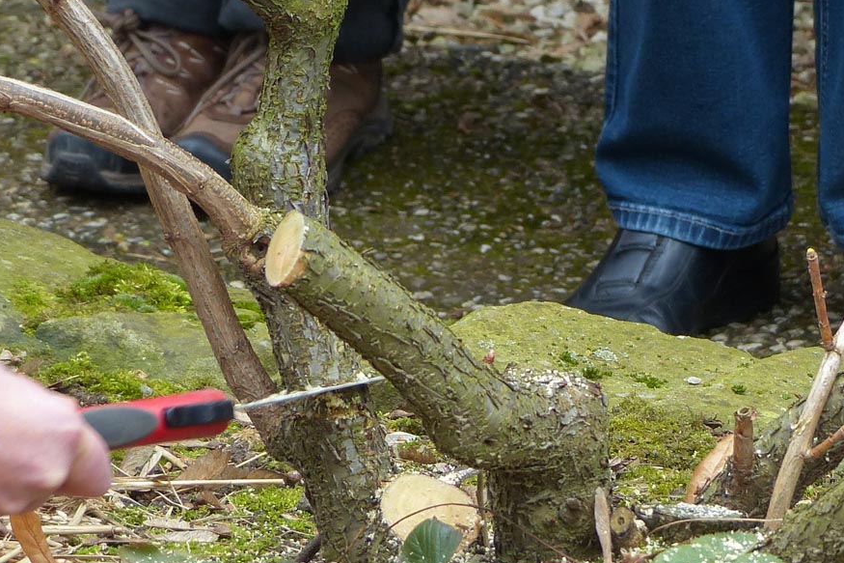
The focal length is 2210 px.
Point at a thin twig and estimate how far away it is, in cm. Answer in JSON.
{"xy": [814, 406], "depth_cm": 108.4}
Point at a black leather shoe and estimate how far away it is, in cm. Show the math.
Position in the image: (680, 282)
Edges: (572, 293), (779, 280)
Apparent size = sqrt((779 - 572)**2 + (293 - 280)**2) = 207 px
Physical size ~ 15.4 cm
Depth = focal length * physical size / apparent size = 2210 * 15.4 / 207 = 164.4 cm
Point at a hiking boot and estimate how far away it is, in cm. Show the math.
Position in the image: (243, 95)
Edges: (193, 112), (389, 110)
Apparent size = sqrt((389 - 193)**2 + (112 - 110)**2) = 196 px
Physical size ~ 16.8 cm
Depth = focal length * physical size / apparent size = 2210 * 16.8 / 196 = 189.4 cm
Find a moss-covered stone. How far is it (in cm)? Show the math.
Position in the image: (639, 361)
Edges: (456, 323), (805, 392)
Apparent size = sqrt((805 - 456)**2 + (392 - 323)**2) = 356 px
Physical size ~ 23.2 cm
Depth = focal length * physical size / apparent size = 2210 * 23.2 / 356 = 144.0 cm
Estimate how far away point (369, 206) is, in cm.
192.3
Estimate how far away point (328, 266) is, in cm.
97.4
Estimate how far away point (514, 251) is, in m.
1.841
